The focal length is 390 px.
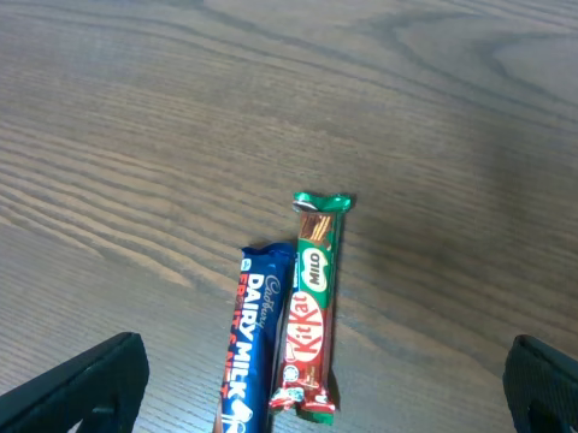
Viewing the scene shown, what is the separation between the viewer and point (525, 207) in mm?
257

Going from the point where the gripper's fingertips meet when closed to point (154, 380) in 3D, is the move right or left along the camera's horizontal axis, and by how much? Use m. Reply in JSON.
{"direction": "left", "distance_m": 0.094}

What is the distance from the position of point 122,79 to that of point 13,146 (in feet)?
0.34

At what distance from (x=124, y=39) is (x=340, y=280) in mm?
296

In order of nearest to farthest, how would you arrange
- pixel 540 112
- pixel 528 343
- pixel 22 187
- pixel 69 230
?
pixel 528 343 → pixel 540 112 → pixel 69 230 → pixel 22 187

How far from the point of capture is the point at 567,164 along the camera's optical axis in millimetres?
262

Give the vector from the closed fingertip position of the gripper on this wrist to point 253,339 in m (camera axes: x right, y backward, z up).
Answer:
(-0.028, -0.142, -0.040)

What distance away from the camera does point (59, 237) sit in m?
0.31

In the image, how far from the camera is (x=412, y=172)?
27.9 cm

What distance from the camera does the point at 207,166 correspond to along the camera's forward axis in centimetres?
30.8

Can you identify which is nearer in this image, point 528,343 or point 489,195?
point 528,343

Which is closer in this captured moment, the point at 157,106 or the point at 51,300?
the point at 51,300

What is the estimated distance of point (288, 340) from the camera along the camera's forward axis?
0.23 metres

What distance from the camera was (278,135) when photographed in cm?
30.8

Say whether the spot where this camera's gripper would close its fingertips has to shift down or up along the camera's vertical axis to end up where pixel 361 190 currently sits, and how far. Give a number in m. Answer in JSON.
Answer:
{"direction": "up", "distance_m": 0.053}

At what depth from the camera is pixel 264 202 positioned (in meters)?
0.29

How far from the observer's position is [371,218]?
273mm

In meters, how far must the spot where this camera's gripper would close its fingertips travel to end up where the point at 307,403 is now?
0.15

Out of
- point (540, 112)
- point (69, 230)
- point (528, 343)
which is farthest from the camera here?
point (69, 230)

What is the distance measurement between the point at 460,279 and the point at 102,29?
14.96 inches

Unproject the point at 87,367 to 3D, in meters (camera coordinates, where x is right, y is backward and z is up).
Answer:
(-0.039, -0.078, -0.029)

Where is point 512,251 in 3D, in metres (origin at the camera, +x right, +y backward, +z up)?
(0.149, -0.249, -0.024)

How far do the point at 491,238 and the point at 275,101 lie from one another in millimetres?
195

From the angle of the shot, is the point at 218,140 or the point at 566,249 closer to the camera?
the point at 566,249

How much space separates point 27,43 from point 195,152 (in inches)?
8.50

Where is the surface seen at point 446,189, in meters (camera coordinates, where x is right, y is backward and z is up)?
(0.112, -0.271, 0.019)

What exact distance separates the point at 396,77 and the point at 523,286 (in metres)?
0.18
